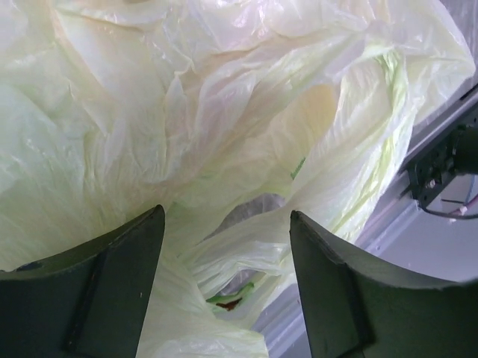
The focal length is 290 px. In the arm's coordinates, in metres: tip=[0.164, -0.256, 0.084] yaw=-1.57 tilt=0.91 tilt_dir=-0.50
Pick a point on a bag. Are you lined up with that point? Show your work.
Bag: pixel (195, 107)
Where the gripper would land if it went straight down: (210, 208)
Error right in the picture ≈ -0.009 m
Error up in the picture ≈ 0.055 m
Picture right, in the arm's axes = (cos(yaw), sin(yaw)) = (cos(-1.57), sin(-1.57)) = (0.001, -1.000)
Picture up, in the arm's axes = (-sin(yaw), cos(yaw)) = (1.000, 0.001)
Move = error right × picture right + error up × picture up = -0.009 × (0.001, -1.000) + 0.055 × (1.000, 0.001) = (0.055, 0.009) m
Goal = tip + move = (0.164, -0.256) + (0.055, 0.009) = (0.219, -0.247) m
Length of the move = √(0.055² + 0.009²) = 0.056 m
Lined up (within 0.02 m)? 0.056 ≥ 0.02, so no
